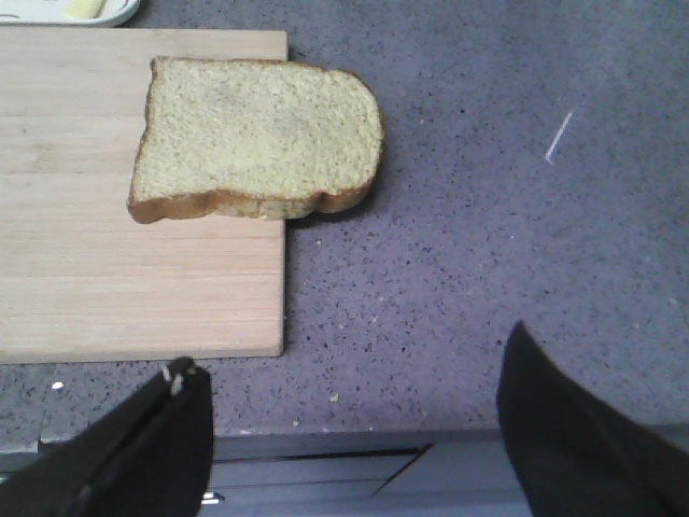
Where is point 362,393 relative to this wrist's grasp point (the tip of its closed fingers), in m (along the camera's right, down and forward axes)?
(0.008, 0.044, 0.157)

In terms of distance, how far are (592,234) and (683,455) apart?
28.0 cm

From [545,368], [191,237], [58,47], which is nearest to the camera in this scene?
[545,368]

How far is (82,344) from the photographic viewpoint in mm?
263

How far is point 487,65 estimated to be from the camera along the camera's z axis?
0.40 m

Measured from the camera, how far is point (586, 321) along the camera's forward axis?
0.30m

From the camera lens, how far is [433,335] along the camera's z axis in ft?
0.96

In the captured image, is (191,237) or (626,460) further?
(191,237)

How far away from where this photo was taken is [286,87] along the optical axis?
1.087 ft

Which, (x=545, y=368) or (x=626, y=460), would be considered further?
(x=545, y=368)

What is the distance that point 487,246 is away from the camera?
1.055ft

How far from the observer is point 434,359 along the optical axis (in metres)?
0.28

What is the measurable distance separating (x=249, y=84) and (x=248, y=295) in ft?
0.45

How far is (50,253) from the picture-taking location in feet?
0.94

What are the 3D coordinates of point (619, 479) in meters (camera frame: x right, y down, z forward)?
(0.037, 0.031, 0.071)

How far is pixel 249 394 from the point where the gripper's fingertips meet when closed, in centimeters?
16.7

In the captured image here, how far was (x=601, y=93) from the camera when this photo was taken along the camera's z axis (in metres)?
0.39

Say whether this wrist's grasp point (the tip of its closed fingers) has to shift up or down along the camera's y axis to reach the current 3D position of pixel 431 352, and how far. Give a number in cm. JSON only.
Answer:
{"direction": "down", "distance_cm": 2.6}

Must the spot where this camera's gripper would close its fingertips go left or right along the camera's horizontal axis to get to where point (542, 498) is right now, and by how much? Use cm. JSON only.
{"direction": "right", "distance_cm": 3.4}

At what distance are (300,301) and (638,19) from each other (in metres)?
0.38

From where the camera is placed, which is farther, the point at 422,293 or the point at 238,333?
the point at 422,293

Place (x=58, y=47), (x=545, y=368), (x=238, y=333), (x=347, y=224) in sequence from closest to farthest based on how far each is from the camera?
(x=545, y=368) < (x=238, y=333) < (x=347, y=224) < (x=58, y=47)

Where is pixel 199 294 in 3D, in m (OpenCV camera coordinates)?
(-0.074, 0.025, 0.279)

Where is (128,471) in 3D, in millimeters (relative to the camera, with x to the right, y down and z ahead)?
(-32, 34, 82)

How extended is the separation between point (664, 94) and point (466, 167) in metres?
0.17

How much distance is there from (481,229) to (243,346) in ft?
0.53

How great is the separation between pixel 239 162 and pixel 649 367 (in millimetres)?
251
